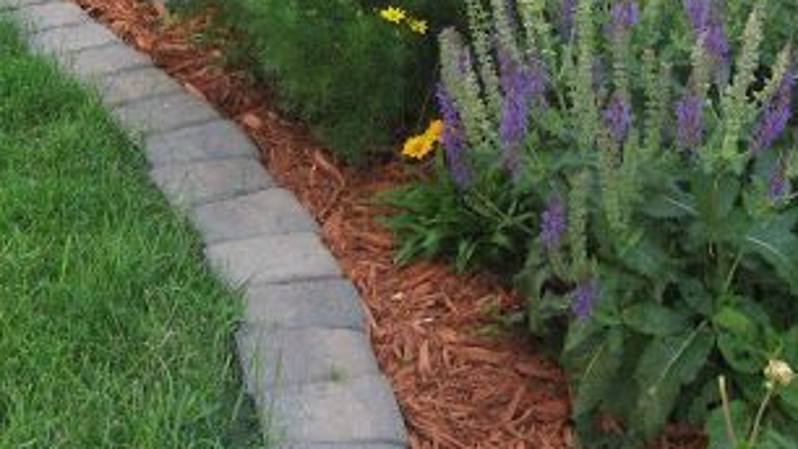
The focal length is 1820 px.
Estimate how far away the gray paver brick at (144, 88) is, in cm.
388.3
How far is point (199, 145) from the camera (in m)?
3.613
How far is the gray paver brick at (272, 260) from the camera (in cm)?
320.7
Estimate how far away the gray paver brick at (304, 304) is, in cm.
307.8
